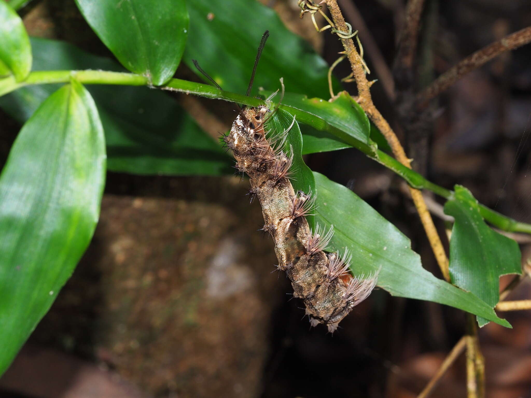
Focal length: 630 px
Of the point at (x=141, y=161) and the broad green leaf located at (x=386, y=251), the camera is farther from the point at (x=141, y=161).
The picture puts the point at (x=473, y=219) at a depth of 135 mm.
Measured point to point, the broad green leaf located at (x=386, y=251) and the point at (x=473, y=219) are 23 mm apart.
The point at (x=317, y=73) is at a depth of 154 mm.
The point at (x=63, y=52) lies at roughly 164 mm from the camera.
